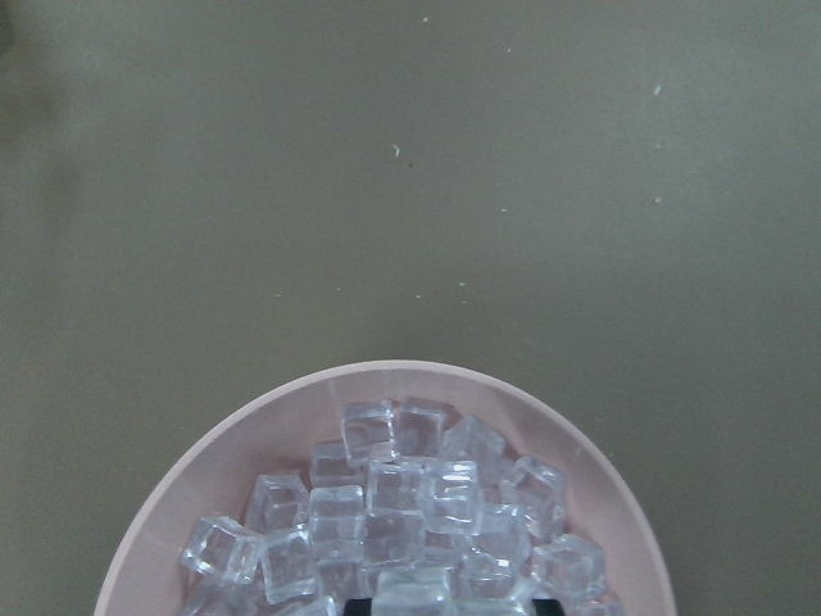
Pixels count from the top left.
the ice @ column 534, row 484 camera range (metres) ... 0.26
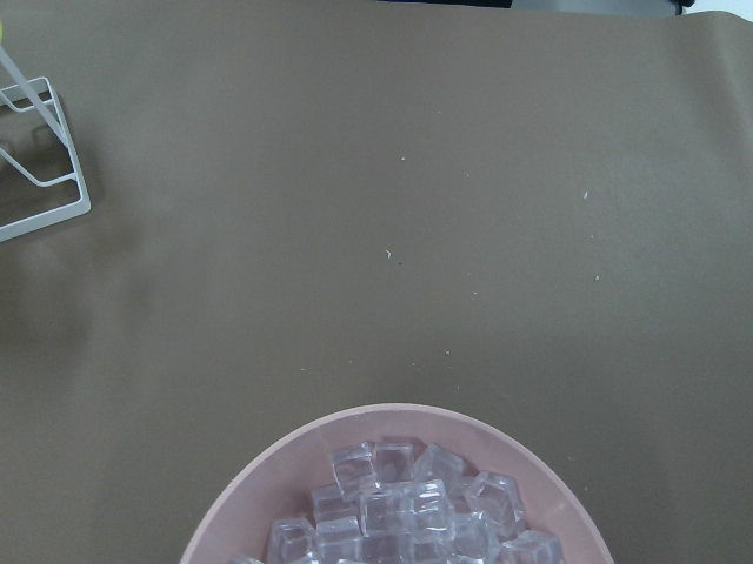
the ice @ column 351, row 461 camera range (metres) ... 0.30
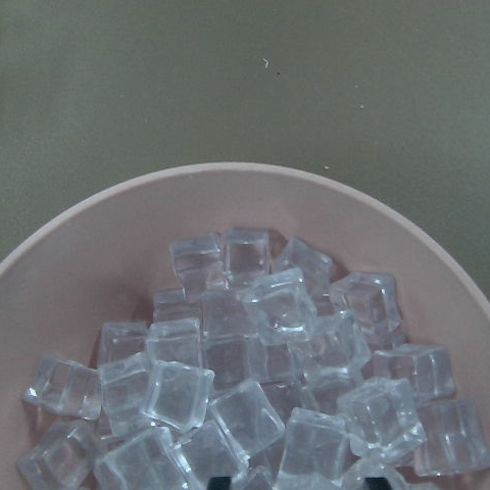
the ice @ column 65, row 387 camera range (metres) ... 0.20
